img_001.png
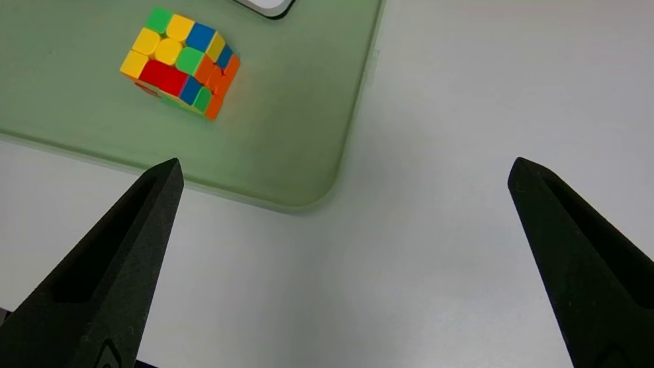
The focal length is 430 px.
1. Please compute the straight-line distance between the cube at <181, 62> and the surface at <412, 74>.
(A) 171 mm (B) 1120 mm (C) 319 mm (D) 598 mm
A
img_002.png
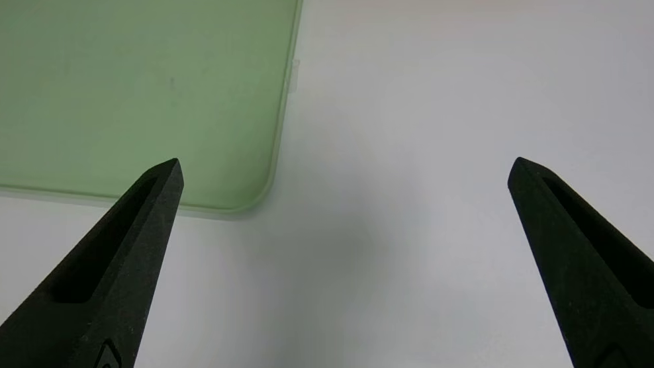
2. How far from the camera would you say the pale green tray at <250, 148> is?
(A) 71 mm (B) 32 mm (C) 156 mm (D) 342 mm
D
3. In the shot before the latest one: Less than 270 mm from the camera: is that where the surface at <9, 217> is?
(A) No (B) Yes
A
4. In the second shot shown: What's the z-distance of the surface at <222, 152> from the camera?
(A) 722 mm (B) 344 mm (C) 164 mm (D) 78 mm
B
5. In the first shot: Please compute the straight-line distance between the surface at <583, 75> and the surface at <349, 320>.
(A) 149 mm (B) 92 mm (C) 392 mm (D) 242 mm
D
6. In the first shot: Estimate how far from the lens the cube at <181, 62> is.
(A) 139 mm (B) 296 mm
B
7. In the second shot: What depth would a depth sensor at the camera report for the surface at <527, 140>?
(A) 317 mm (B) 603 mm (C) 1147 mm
A
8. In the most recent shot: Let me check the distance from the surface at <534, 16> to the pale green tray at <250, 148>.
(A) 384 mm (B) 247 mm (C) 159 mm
B
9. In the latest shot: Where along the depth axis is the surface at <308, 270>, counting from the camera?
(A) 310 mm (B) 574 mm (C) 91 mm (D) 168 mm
A
